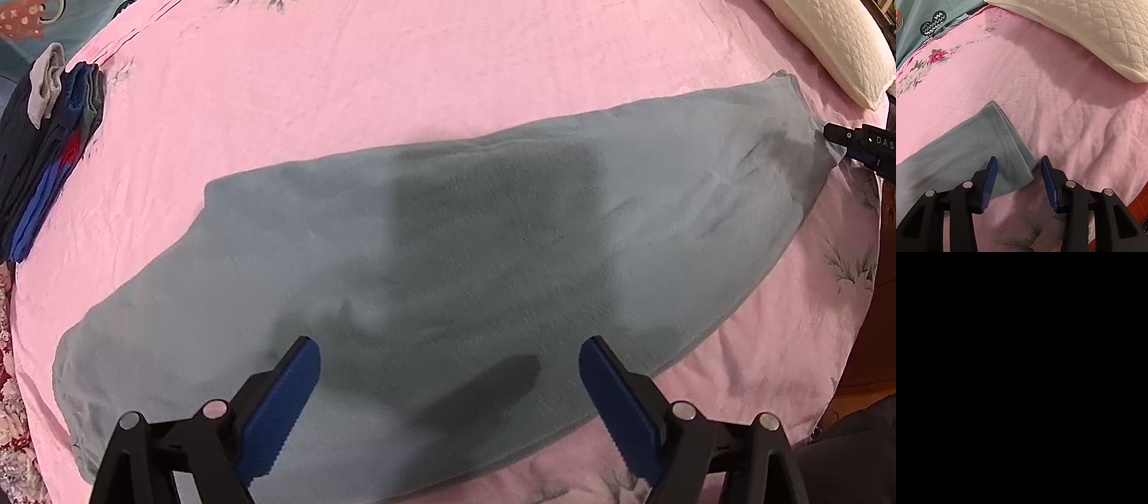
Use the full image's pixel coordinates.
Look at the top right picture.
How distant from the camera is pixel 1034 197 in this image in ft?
0.370

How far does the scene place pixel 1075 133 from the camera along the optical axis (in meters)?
0.136

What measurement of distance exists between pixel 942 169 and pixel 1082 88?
225 millimetres

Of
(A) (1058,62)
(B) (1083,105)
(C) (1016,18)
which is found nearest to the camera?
(B) (1083,105)

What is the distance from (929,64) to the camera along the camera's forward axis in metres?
0.314

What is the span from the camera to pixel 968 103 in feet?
0.667

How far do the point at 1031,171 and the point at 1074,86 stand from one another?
0.129m

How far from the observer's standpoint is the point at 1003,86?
0.667 feet

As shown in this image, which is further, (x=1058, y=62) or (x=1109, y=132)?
(x=1058, y=62)

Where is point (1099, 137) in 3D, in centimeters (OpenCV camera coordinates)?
(8.2, 1.2, 12.2)

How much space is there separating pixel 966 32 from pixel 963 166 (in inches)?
18.27

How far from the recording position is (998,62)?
0.782 ft

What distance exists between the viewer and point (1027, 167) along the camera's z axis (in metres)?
0.131

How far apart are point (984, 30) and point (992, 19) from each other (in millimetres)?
67

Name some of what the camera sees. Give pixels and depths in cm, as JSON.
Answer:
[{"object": "white quilted pillow", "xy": [1106, 30], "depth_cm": 10.3}, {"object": "leg hems", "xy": [1009, 140], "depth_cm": 15.0}]

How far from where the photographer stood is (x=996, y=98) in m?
0.194

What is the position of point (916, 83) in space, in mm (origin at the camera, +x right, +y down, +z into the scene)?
(-320, -131, 289)

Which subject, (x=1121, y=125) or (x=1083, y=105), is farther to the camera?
(x=1083, y=105)
